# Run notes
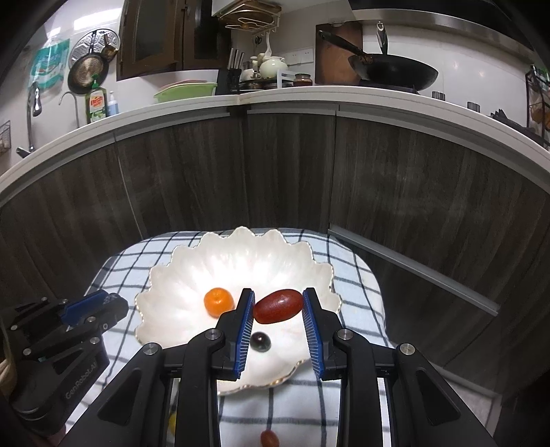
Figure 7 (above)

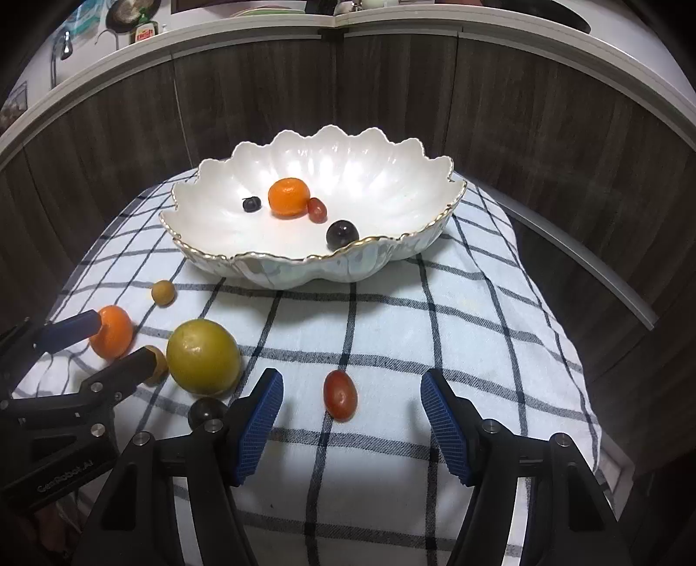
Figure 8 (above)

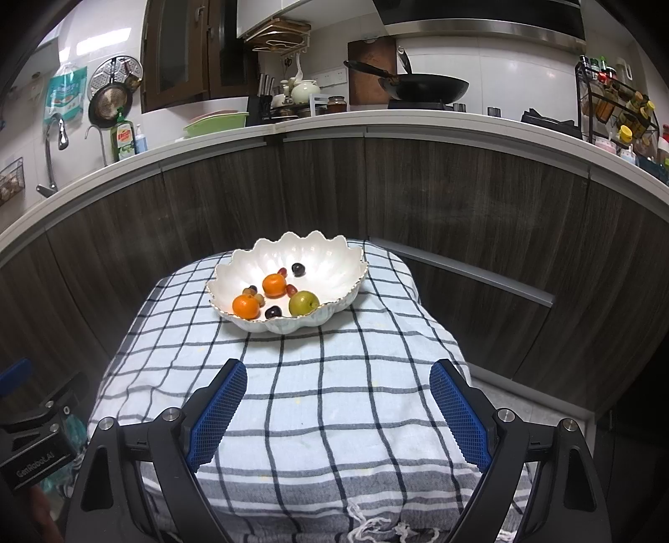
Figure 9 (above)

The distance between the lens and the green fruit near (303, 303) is 38.4 cm.
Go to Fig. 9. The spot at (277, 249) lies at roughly 54.9 cm from the camera.
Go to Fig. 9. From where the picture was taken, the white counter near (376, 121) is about 56.1 cm away.
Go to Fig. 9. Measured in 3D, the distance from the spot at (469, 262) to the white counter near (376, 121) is 44.5 cm.
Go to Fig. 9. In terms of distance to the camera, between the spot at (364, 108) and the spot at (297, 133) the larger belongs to the spot at (364, 108).
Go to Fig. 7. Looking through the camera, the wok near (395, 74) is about 41.9 cm away.
